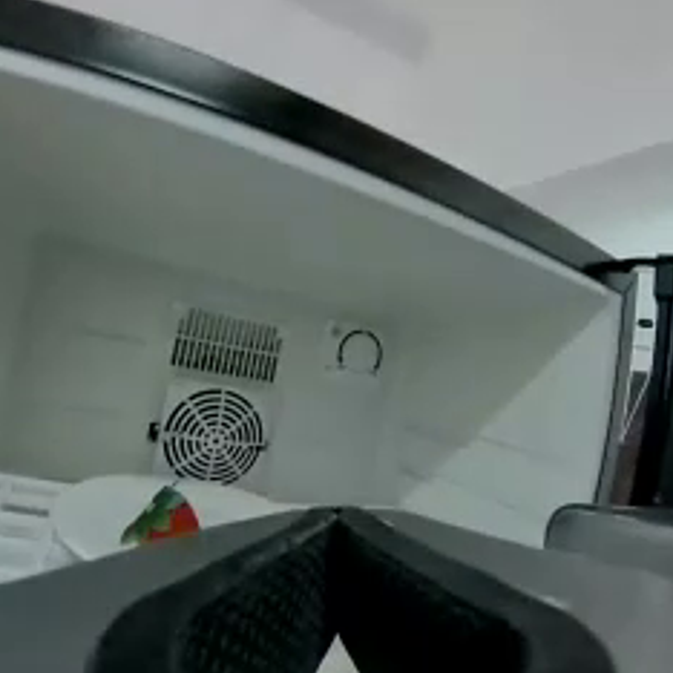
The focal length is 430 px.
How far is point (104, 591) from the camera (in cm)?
6.3
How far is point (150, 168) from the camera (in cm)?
16.2
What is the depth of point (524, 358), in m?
0.290
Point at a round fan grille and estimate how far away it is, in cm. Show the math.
Location: (211, 438)
Opposite edges: (162, 437), (263, 437)
Size in the image = 263 − 162 = 101 px
Physical size ≈ 7.8 cm
Depth = focal length × physical size / size in the image = 430 × 7.8 / 101 = 33.2 cm
